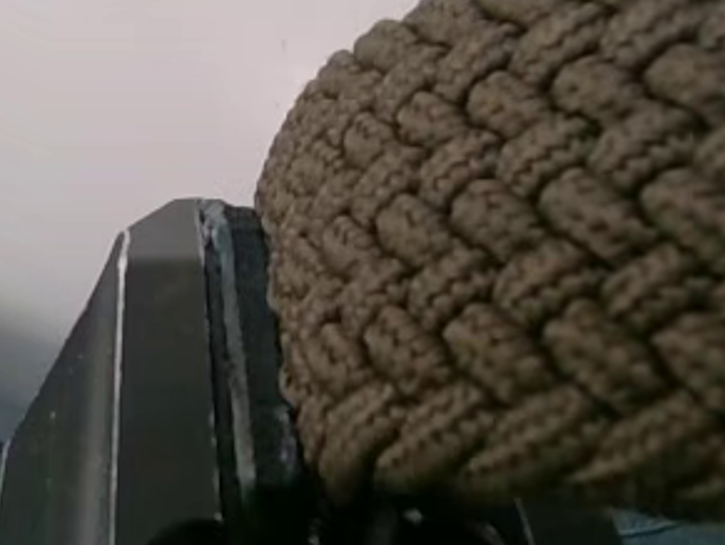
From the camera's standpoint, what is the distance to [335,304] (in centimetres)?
6.4

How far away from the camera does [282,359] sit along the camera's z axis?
67 millimetres

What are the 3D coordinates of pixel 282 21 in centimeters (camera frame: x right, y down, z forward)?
(-6.4, -19.9, 75.6)

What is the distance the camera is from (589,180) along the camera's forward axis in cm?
6.1

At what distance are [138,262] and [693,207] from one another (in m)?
0.037

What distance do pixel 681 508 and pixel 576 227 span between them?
0.70 inches

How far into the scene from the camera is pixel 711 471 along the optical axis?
0.201 feet

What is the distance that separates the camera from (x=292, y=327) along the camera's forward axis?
0.218 feet

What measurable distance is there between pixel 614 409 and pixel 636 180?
1.4 cm

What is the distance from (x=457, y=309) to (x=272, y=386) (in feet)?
0.044

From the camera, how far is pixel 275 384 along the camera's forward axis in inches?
2.57

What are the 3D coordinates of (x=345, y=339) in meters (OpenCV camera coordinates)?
(-0.001, 0.004, 0.063)

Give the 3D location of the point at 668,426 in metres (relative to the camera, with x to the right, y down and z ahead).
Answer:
(0.018, 0.009, 0.061)

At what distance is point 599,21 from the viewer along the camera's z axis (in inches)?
2.52

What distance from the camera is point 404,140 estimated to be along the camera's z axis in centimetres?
6.6

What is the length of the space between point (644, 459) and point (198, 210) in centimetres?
3.7

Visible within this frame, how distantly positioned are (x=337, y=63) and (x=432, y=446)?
0.029 metres

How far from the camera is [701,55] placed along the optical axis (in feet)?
0.204
